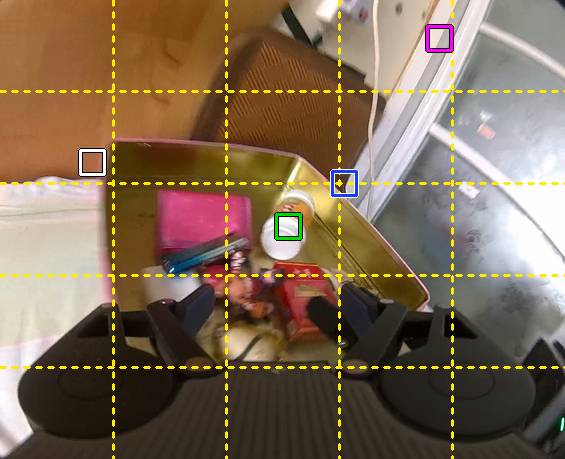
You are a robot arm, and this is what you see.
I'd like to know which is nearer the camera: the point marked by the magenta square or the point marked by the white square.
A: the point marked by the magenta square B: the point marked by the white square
B
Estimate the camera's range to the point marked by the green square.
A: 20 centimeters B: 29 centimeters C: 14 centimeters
B
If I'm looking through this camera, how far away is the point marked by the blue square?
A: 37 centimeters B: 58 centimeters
B
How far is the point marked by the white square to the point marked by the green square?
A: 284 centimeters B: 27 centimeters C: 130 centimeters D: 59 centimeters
B
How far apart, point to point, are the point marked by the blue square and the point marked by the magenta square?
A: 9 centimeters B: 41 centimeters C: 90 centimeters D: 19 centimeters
B
